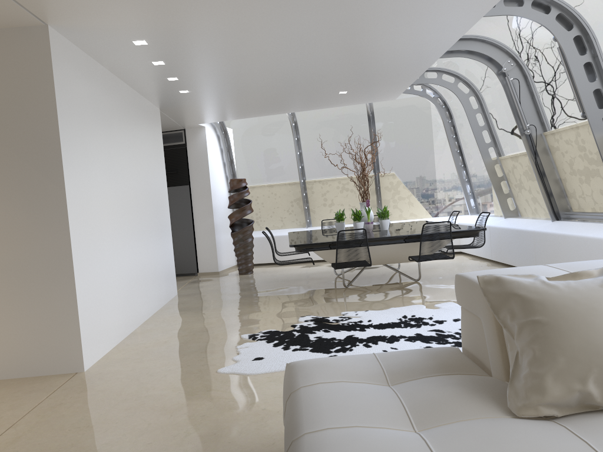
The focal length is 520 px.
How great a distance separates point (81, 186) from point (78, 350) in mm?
1436

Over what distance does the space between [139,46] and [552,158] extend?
535cm

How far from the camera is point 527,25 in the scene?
610cm

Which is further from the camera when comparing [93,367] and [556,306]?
[93,367]

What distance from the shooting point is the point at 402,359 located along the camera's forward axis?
2487 mm

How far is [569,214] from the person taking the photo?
6.91 metres

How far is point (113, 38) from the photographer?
475cm

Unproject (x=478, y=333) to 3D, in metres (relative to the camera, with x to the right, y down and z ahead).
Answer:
(0.83, 0.50, 2.44)

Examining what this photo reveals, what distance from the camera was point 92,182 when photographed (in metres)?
4.98

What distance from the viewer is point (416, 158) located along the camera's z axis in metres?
10.5

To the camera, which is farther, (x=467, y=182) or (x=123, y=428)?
(x=467, y=182)

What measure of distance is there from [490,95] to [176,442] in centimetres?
716

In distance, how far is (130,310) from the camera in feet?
19.0

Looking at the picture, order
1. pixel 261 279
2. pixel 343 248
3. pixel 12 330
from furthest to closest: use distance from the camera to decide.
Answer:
pixel 261 279 > pixel 343 248 > pixel 12 330

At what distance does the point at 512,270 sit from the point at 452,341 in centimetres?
198

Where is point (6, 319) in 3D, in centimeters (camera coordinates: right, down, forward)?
(-247, 78, 437)

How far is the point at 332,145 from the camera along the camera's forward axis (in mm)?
10699

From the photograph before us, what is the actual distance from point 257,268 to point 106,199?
5678mm

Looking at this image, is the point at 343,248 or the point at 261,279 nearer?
the point at 343,248

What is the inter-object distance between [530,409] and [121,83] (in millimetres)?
5756

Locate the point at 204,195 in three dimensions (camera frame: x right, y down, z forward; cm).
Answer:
(-190, -61, 1023)

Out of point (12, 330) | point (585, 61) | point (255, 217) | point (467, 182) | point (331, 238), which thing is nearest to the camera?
point (12, 330)

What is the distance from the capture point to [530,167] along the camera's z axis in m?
7.65
